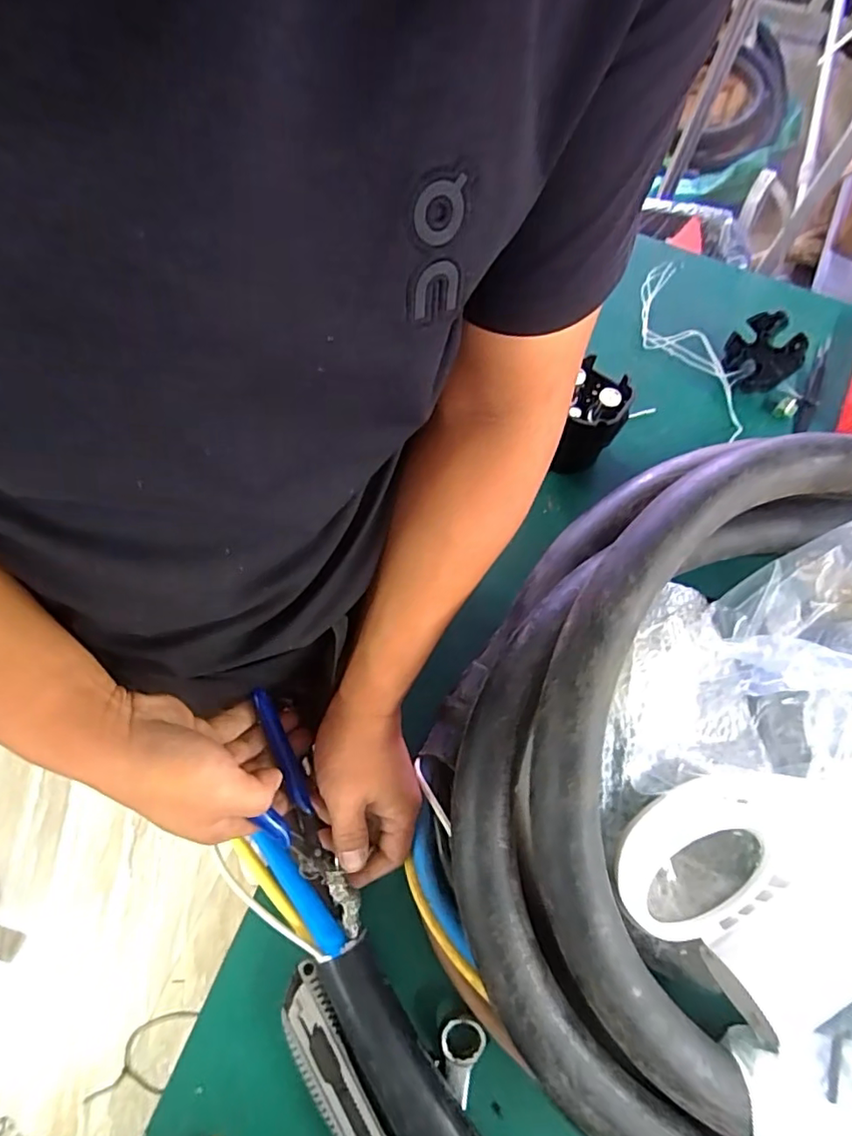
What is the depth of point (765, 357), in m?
0.51
